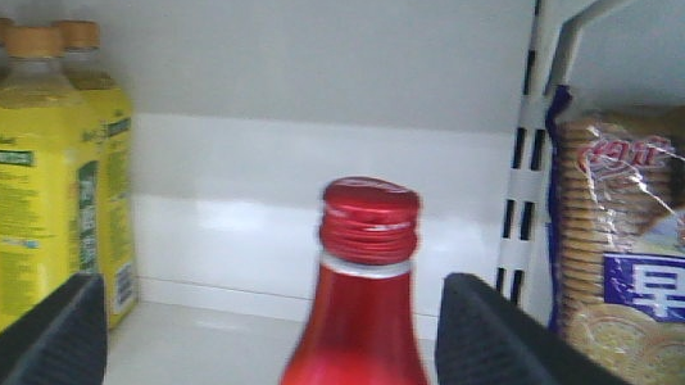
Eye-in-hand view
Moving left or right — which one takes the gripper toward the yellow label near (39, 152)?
Left.
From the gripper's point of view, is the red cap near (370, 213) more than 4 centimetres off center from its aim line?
No.
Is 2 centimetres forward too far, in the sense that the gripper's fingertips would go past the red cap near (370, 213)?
No.
